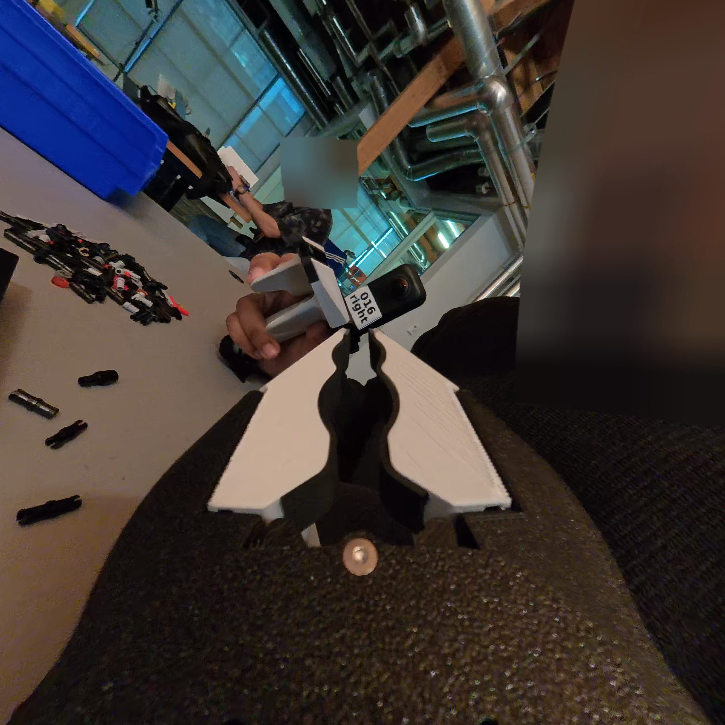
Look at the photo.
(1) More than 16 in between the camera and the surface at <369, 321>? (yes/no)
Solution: no
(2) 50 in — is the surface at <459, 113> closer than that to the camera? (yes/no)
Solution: no
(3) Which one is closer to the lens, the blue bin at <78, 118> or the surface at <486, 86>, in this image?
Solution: the blue bin at <78, 118>
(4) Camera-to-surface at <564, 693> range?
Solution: 1.5 in
